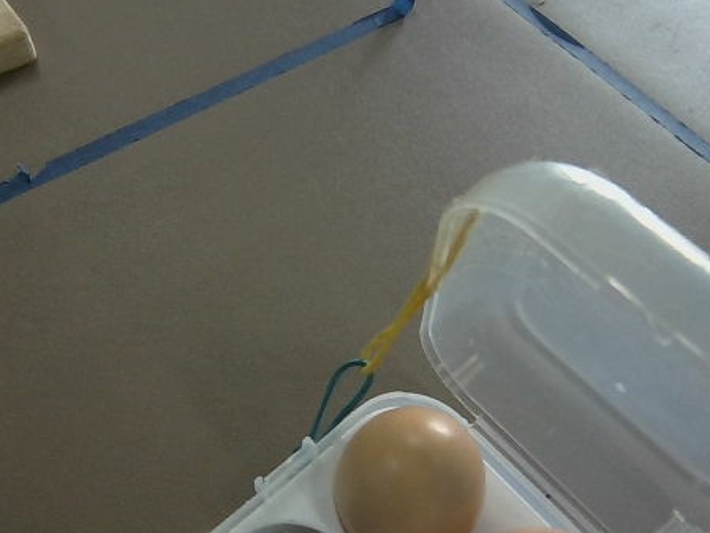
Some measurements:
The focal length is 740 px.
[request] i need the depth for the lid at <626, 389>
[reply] 20.8 cm.
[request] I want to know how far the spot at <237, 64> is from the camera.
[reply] The camera is 36.3 cm from the spot at <237, 64>.
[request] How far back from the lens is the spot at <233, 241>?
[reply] Roughly 30.3 cm.
